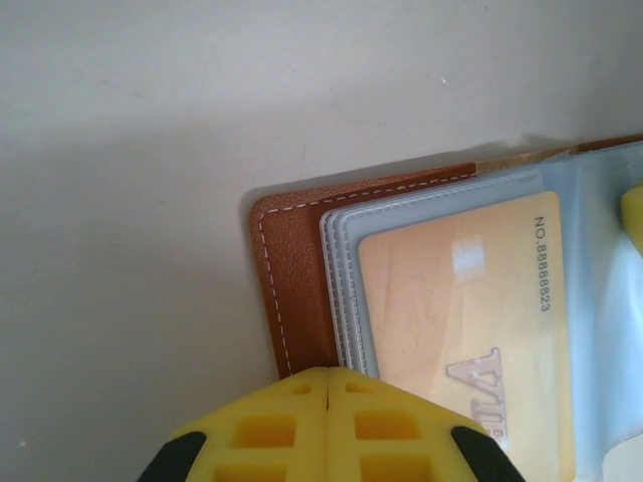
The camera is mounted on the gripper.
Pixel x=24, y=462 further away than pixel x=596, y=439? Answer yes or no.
No
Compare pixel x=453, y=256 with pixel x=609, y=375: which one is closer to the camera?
Between pixel x=453, y=256 and pixel x=609, y=375, the lens is nearest to pixel x=453, y=256.
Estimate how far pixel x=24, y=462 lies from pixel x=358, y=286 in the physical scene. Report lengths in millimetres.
distance from pixel x=358, y=286 to pixel x=24, y=462 is roughly 72 mm
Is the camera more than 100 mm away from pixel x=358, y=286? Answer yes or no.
No
